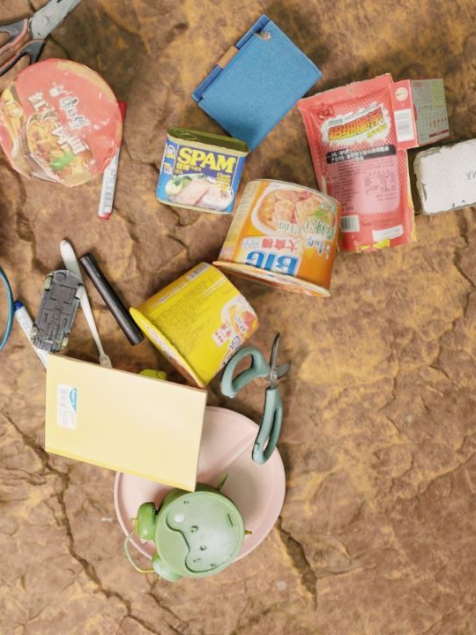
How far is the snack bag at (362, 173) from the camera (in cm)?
100.9
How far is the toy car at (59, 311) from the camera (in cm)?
100.2
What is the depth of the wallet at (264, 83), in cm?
99.3
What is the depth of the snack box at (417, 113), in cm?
98.0
